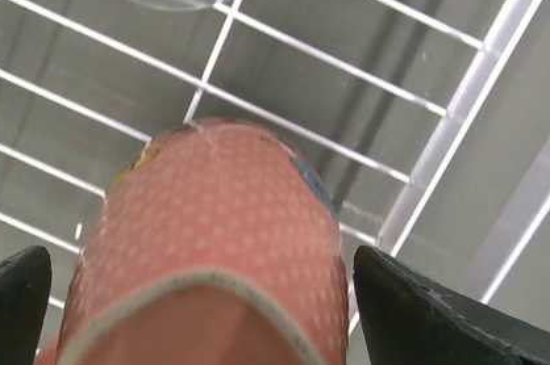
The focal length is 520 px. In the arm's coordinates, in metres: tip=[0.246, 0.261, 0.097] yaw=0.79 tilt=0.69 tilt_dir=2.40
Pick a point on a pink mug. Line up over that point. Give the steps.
Pink mug: pixel (215, 248)
Where the gripper would land: (201, 256)
Gap right in the image ≈ 0.004 m
Gap up in the image ≈ 0.011 m
Image right, in the arm's axes = (cos(yaw), sin(yaw)) = (cos(0.79), sin(0.79)) = (0.704, 0.710)
Image up, in the arm's axes = (-sin(yaw), cos(yaw)) = (-0.710, 0.704)
Move = gap right × image right + gap up × image up = 0.004 × (0.704, 0.710) + 0.011 × (-0.710, 0.704) = (-0.005, 0.011) m
Goal = tip + move = (0.246, 0.261) + (-0.005, 0.011) = (0.241, 0.272) m
Distance to move = √((-0.005)² + 0.011²) = 0.012 m
Lined up before moving (within 0.02 m)? 0.012 < 0.02, so yes
